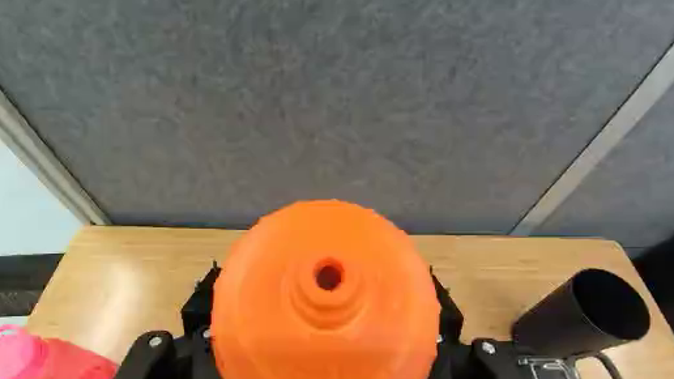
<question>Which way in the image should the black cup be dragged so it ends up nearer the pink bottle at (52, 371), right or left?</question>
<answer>left</answer>
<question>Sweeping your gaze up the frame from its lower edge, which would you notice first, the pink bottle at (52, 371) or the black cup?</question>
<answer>the pink bottle</answer>
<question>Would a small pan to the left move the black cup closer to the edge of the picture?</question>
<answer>yes</answer>
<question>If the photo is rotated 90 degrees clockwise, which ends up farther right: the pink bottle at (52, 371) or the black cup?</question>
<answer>the black cup</answer>
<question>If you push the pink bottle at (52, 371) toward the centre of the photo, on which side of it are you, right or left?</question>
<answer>left</answer>
